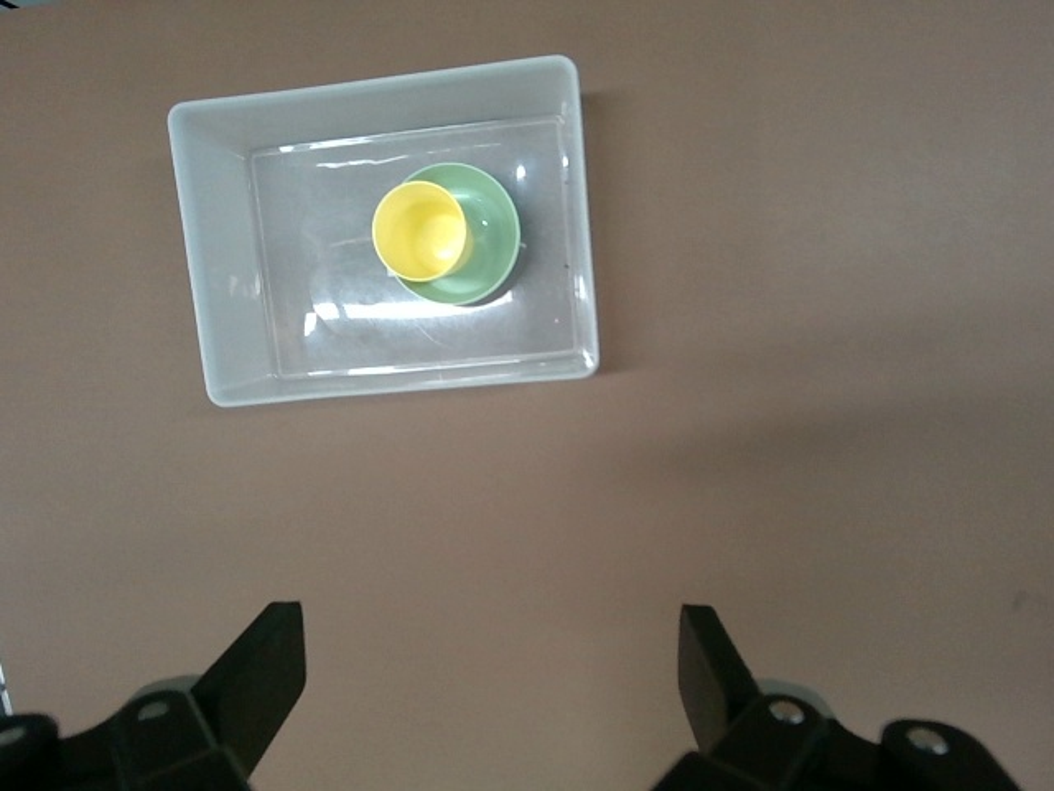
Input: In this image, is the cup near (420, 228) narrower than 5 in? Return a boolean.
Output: true
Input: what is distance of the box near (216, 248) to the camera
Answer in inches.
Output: 21.4 in
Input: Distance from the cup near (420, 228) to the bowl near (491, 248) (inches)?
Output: 2.4 in
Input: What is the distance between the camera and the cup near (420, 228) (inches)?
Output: 20.4 in
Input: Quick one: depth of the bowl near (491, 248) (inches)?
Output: 21.3 in
